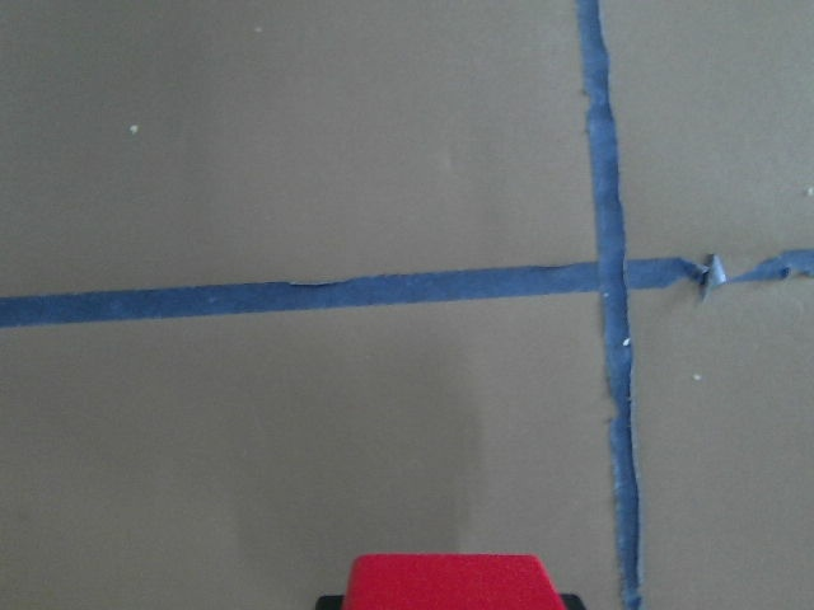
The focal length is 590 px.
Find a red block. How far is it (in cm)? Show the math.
Location: (386, 581)
Edge pixels: (350, 582), (551, 582)
Size in pixels = 551 − 350 = 201 px
True size ≈ 4.8 cm
Depth = focal length × true size / size in pixels = 590 × 4.8 / 201 = 14.1 cm
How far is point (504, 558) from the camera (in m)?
0.150
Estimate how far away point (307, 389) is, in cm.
20.0
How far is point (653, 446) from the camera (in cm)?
20.0
